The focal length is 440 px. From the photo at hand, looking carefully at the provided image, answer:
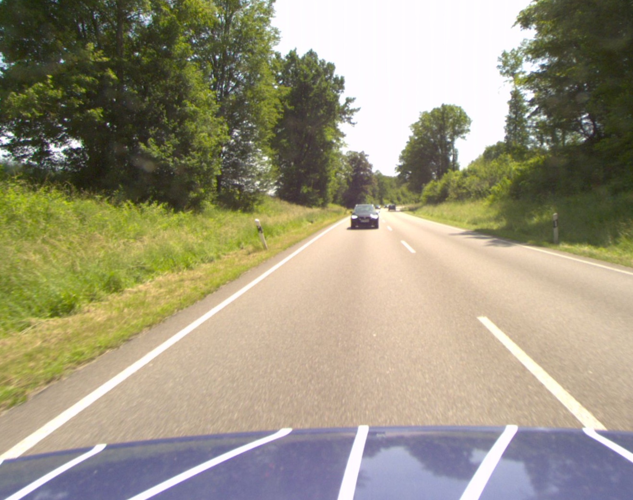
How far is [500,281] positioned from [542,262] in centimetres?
293

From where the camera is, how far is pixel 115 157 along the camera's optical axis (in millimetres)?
19298

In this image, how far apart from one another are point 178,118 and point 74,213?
11564mm

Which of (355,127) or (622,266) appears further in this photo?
(355,127)

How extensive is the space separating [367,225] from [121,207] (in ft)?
44.7

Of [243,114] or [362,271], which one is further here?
[243,114]

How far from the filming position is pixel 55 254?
10498 millimetres

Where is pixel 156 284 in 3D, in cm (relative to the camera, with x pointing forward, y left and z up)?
(1029, 344, -71)

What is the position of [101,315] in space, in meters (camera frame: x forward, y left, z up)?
(7.82, 3.47, -1.04)

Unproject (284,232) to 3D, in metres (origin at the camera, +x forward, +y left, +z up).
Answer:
(24.47, 1.59, 1.00)

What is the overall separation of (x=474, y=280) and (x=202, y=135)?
52.5 ft

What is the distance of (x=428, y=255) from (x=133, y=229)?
974 centimetres

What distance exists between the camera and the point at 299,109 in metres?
48.5

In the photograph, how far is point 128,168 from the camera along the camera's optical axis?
22644 millimetres

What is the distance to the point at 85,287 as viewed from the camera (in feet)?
27.4

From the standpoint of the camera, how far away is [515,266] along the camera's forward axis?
10515mm

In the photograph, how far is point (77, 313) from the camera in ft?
25.2

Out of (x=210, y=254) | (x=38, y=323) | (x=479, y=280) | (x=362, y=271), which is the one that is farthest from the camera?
(x=210, y=254)

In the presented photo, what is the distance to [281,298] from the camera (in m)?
8.13

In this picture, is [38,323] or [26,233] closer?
[38,323]

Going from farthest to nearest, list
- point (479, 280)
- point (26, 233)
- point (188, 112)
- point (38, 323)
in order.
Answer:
1. point (188, 112)
2. point (26, 233)
3. point (479, 280)
4. point (38, 323)

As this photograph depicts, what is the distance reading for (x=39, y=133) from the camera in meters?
16.8

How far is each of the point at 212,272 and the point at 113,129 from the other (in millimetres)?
14521
